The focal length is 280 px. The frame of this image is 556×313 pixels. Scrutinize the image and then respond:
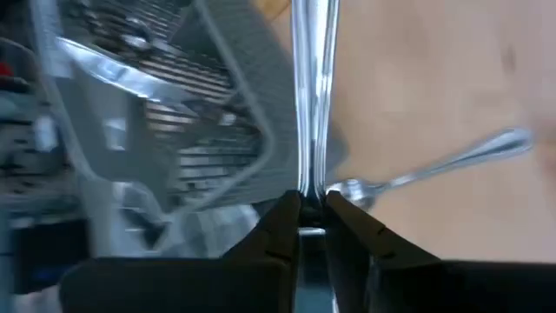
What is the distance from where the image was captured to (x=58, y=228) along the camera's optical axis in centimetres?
235.4

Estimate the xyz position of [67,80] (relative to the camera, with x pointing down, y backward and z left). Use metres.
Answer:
(-0.056, -0.199, 0.152)

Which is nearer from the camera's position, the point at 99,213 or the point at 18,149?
the point at 99,213

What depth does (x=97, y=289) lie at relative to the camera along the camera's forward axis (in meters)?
0.035

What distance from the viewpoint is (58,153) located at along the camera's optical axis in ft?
9.111

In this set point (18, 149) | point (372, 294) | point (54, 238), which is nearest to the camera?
point (372, 294)

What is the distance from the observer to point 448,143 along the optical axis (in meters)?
0.238

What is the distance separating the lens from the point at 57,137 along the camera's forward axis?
8.870 feet

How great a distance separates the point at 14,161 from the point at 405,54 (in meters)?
3.895

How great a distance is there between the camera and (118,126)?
8.06 inches

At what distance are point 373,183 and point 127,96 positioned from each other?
0.230m

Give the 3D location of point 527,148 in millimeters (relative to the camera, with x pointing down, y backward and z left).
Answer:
(-8, -209, -185)

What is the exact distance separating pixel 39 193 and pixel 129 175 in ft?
11.533

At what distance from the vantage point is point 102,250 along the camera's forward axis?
7.645 feet

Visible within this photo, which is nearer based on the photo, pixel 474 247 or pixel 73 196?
pixel 474 247

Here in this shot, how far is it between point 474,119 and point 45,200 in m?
3.436

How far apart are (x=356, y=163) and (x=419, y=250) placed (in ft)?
0.742

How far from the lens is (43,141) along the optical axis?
109.33 inches

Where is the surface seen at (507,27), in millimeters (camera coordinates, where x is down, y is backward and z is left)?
(-103, -217, -177)

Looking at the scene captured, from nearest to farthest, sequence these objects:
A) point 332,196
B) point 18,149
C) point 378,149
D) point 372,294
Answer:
point 372,294 < point 332,196 < point 378,149 < point 18,149

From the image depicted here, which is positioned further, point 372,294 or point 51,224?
point 51,224

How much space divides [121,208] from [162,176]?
0.710ft

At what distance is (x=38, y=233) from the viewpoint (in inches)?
88.75
